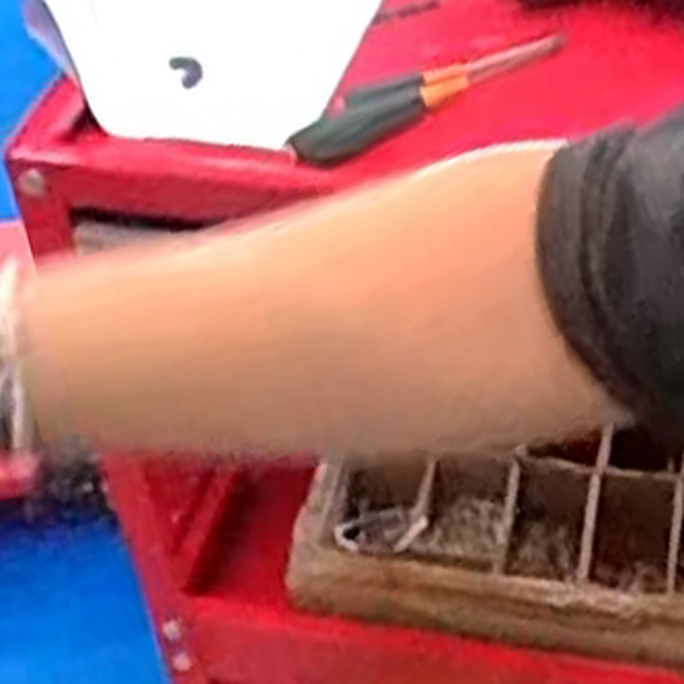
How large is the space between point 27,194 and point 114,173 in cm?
4.7

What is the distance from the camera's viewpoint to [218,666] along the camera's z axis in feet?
3.629

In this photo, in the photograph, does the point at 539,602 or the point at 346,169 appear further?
the point at 539,602

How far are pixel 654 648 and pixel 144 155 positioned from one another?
48.3 centimetres

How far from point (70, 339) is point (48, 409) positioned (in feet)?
0.069

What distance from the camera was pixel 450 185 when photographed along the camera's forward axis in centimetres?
42.8

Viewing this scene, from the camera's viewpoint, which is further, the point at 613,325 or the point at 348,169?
the point at 348,169

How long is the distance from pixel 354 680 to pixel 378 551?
116mm

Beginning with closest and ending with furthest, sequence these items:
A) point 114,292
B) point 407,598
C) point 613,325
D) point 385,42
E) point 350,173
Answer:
point 613,325 < point 114,292 < point 350,173 < point 385,42 < point 407,598

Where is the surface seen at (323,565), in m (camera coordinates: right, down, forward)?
(-0.012, 0.158, 1.061)

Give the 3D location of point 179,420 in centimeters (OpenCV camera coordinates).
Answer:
(-4.8, 2.3, 44.8)

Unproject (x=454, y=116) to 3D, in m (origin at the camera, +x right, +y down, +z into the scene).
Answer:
(0.066, -0.132, 0.867)

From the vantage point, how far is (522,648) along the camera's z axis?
1.044 metres

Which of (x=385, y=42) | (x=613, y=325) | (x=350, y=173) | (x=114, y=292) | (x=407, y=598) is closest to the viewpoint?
(x=613, y=325)

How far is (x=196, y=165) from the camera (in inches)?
32.44

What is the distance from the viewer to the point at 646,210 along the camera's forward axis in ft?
1.240

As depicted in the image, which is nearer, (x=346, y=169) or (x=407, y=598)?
(x=346, y=169)

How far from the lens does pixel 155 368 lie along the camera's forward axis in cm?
43.9

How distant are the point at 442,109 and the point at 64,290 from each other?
46.7cm

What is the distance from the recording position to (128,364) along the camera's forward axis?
1.430 ft

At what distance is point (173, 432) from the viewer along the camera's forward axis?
0.452 meters

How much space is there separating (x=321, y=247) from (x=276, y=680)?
738 mm

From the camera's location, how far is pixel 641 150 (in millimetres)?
391
